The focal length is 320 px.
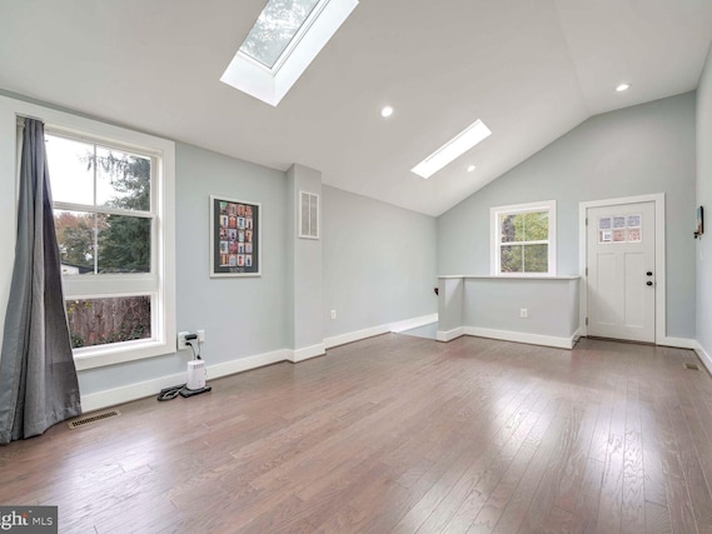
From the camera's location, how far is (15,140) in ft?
7.66

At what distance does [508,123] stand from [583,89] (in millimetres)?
1034

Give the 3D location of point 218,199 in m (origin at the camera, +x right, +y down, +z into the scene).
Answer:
(-1.38, -0.68, 3.35)

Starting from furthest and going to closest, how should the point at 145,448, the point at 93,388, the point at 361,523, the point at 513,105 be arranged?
the point at 513,105
the point at 93,388
the point at 145,448
the point at 361,523

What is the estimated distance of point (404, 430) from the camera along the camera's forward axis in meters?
2.18

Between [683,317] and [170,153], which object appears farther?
[683,317]

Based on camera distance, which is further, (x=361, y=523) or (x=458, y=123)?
(x=458, y=123)

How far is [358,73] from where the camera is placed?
2.87 m

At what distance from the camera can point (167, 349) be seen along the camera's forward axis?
9.80 ft

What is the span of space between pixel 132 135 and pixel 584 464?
3.97 m

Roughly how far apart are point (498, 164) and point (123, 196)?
5147mm

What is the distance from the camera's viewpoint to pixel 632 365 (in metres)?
3.42

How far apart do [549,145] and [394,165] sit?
284 cm

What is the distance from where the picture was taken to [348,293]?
4.77m

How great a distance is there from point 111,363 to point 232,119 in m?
2.29

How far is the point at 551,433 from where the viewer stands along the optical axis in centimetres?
207

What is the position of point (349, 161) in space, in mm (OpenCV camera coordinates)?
(-65, -1315, 4068)

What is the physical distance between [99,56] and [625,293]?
20.7ft

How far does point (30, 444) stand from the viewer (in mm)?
2161

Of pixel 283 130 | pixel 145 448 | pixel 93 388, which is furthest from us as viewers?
pixel 283 130

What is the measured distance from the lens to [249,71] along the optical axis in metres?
2.83

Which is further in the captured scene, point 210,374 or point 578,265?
point 578,265

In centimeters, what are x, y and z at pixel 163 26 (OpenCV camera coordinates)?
(-124, -155, 216)
